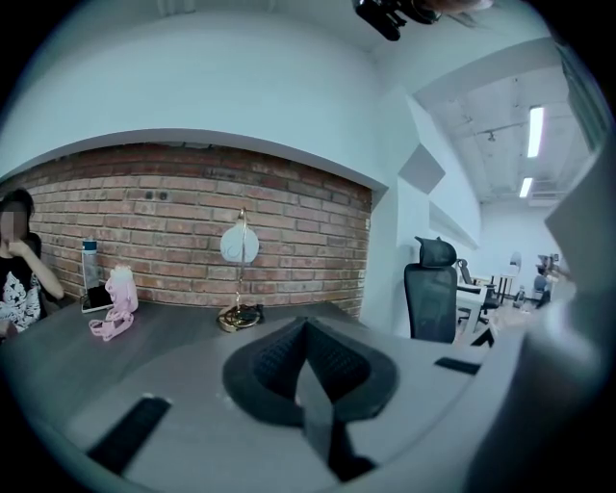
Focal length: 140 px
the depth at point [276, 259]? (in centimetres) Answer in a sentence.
The distance between the camera and point [276, 259] comes out to 63 centimetres.
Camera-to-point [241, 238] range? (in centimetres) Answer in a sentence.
The z-distance from the camera to point [241, 238] is 44 centimetres.
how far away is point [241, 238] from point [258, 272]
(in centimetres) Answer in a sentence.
A straight line from point [258, 272] to point [241, 238] would be 22 centimetres long.
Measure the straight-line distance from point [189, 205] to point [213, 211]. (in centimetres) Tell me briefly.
Straight-line distance, point [189, 205] to point [213, 211]: 10 centimetres.
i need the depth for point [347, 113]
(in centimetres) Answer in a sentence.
The camera sees point [347, 113] at a depth of 60 centimetres.
